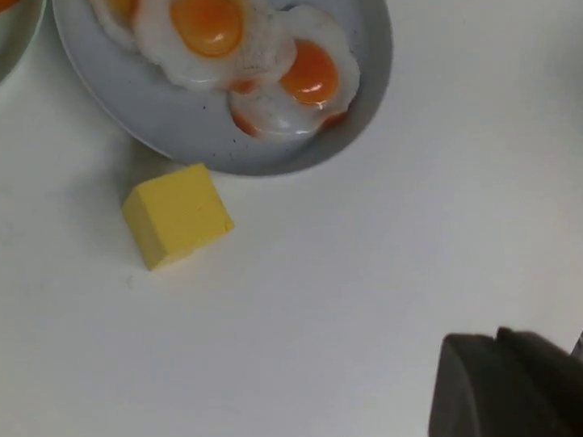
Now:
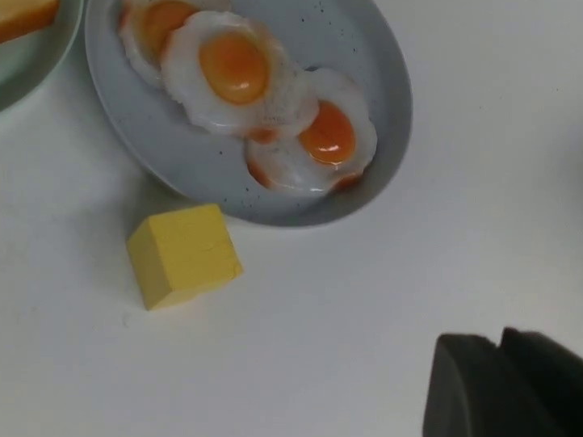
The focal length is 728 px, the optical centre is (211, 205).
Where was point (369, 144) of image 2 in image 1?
[352, 78]
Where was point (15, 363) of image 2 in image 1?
[30, 336]
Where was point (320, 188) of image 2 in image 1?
[306, 130]
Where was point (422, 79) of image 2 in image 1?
[403, 1]
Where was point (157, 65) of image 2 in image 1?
[129, 28]
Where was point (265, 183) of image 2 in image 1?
[251, 132]
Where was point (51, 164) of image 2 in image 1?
[39, 141]
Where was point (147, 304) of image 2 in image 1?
[148, 265]
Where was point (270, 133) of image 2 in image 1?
[250, 83]
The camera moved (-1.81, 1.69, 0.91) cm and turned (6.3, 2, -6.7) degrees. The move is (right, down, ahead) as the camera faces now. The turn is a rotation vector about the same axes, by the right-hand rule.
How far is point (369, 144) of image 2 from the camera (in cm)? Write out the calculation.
Match in image 1: (352, 78)
Lens distortion: small
Without the rotation = (352, 78) rotated by (-6.3, -2, 6.7) degrees = (333, 175)
Disparity in x = 333 - 369 = -36 px
Pixels from centre = 333 - 211 = 122 px
Depth = (focal length * move right - pixels from centre * move ahead) / disparity = (728 * (-1.81) - 122 * 0.91) / (-36) = (-1317.68 - 111.02) / (-36) = -1428.7 / (-36) = 39.7 cm
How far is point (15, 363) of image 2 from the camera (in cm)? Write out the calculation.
Match in image 1: (30, 336)
Lens distortion: small
Without the rotation = (30, 336) rotated by (-6.3, -2, 6.7) degrees = (-21, 398)
Disparity in x = -21 - 15 = -36 px
Pixels from centre = -21 - 211 = -232 px
Depth = (focal length * move right - pixels from centre * move ahead) / disparity = (728 * (-1.81) - (-232) * 0.91) / (-36) = (-1317.68 - (-211.12)) / (-36) = -1106.56 / (-36) = 30.7 cm
